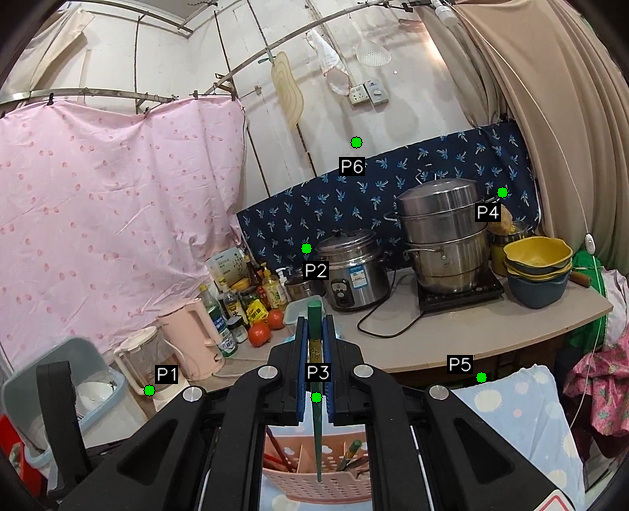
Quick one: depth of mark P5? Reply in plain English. Mark P5 is at a depth of 57.5 cm.
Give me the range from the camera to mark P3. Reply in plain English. In camera coordinates, mark P3 has a depth of 11.0 cm.
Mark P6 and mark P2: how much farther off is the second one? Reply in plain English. Taking mark P6 as the reference, mark P2 is farther away by 17.0 cm.
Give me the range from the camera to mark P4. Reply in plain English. Mark P4 lies at roughly 73.3 cm from the camera.
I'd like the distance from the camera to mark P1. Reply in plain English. Mark P1 is at a depth of 52.9 cm.
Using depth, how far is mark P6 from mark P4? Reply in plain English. From mark P6 to mark P4 it is 69.3 cm.
